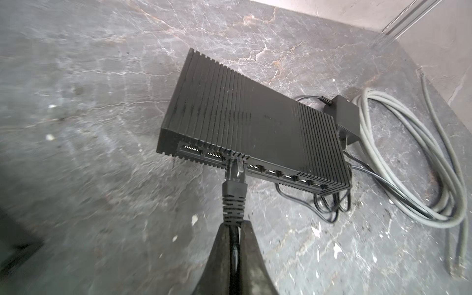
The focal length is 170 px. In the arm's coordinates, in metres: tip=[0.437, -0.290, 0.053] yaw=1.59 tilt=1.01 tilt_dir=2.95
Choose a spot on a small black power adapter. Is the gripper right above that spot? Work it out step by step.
Small black power adapter: pixel (345, 117)
Going straight down, the gripper lands at: (233, 235)
Error right in the image ≈ 0.140 m
Error up in the image ≈ 0.112 m
Image right, in the arm's axes = (cos(yaw), sin(yaw)) = (cos(1.59), sin(1.59)) = (-0.019, 1.000)
Image up, in the arm's axes = (-sin(yaw), cos(yaw)) = (-1.000, -0.019)
Move = error right × image right + error up × image up = 0.140 × (-0.019, 1.000) + 0.112 × (-1.000, -0.019) = (-0.115, 0.138) m
New position = tip + move = (0.437, -0.290) + (-0.115, 0.138) = (0.322, -0.152) m
Distance to move = √((-0.115)² + 0.138²) = 0.180 m
Lined up (within 0.02 m)? 0.180 ≥ 0.02, so no
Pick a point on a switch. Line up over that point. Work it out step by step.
Switch: pixel (255, 120)
Going straight down, the gripper lands at: (233, 235)
Error right in the image ≈ 0.011 m
Error up in the image ≈ 0.066 m
Image right, in the arm's axes = (cos(yaw), sin(yaw)) = (cos(1.59), sin(1.59)) = (-0.019, 1.000)
Image up, in the arm's axes = (-sin(yaw), cos(yaw)) = (-1.000, -0.019)
Move = error right × image right + error up × image up = 0.011 × (-0.019, 1.000) + 0.066 × (-1.000, -0.019) = (-0.066, 0.010) m
New position = tip + move = (0.437, -0.290) + (-0.066, 0.010) = (0.371, -0.280) m
Distance to move = √((-0.066)² + 0.010²) = 0.067 m
Lined up to begin with (within 0.02 m)? 0.067 ≥ 0.02, so no
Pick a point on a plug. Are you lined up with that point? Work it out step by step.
Plug: pixel (234, 176)
Going straight down, the gripper lands at: (233, 235)
Error right in the image ≈ -0.002 m
Error up in the image ≈ 0.029 m
Image right, in the arm's axes = (cos(yaw), sin(yaw)) = (cos(1.59), sin(1.59)) = (-0.019, 1.000)
Image up, in the arm's axes = (-sin(yaw), cos(yaw)) = (-1.000, -0.019)
Move = error right × image right + error up × image up = -0.002 × (-0.019, 1.000) + 0.029 × (-1.000, -0.019) = (-0.029, -0.003) m
New position = tip + move = (0.437, -0.290) + (-0.029, -0.003) = (0.408, -0.293) m
Distance to move = √((-0.029)² + (-0.003)²) = 0.029 m
Lined up (within 0.02 m)? 0.029 ≥ 0.02, so no
